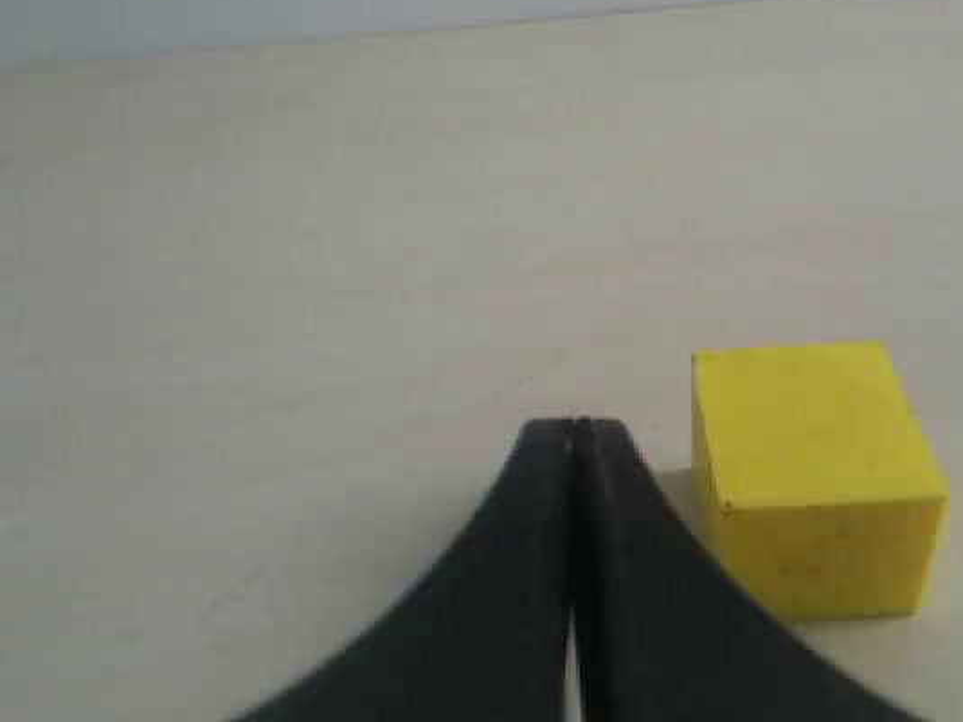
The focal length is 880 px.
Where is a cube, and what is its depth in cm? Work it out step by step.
Position in the image: (818, 474)
Endpoints: (813, 344), (828, 617)
Span in pixels = √((828 − 813)² + (617 − 344)²) = 273 px
Physical span ≈ 8.1 cm
Distance = focal length × physical span / span in pixels = 880 × 8.1 / 273 = 26.1 cm
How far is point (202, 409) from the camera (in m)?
0.37
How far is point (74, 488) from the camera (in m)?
0.34
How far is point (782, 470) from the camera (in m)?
0.24
